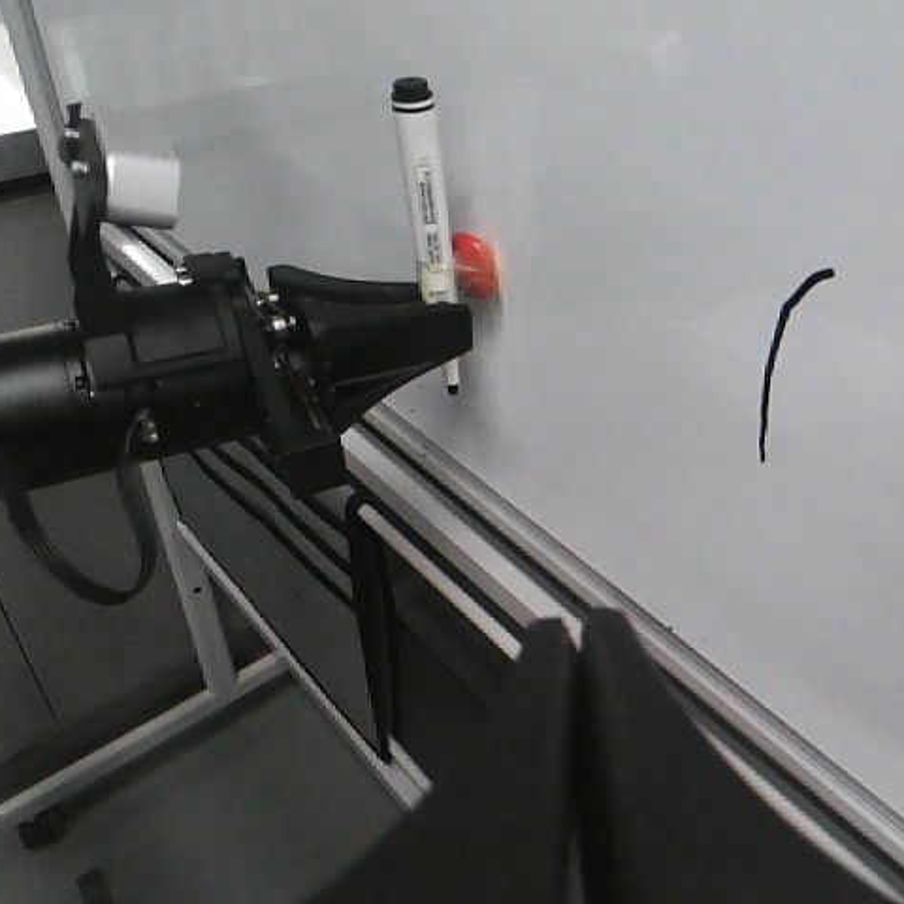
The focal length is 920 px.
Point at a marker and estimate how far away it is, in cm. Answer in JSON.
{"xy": [422, 189], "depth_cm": 34.9}
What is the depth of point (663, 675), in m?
0.405
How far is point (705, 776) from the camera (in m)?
0.076
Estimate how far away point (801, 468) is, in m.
0.297
